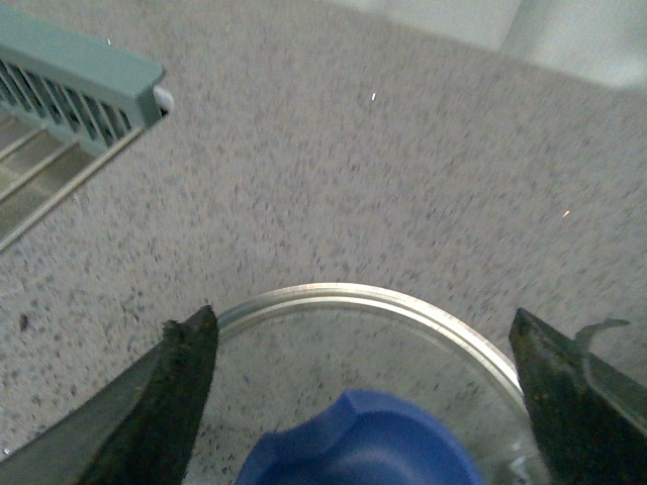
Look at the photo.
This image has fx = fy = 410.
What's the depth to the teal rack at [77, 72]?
approximately 10.4 inches
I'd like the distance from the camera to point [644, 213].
approximately 8.7 inches
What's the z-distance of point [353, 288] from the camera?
approximately 6.8 inches
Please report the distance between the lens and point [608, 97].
approximately 11.4 inches
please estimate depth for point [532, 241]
approximately 8.0 inches
